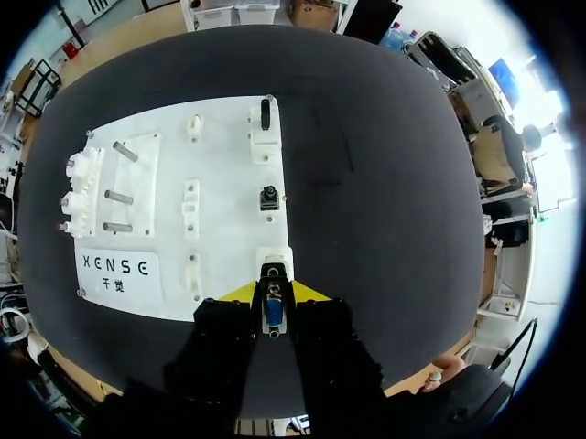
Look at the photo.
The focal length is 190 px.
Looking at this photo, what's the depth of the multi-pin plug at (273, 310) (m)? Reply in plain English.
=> 0.10 meters, roughly.
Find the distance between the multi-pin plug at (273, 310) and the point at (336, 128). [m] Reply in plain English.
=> I get 0.22 meters.
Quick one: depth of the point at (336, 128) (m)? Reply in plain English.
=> Somewhere near 0.22 meters.
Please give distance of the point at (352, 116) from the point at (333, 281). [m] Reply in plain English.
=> Close to 0.21 meters.
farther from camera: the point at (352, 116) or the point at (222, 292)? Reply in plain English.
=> That's the point at (352, 116).
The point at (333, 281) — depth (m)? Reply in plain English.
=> The camera is 0.20 meters from the point at (333, 281).
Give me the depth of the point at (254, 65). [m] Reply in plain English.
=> It's 0.22 meters away.
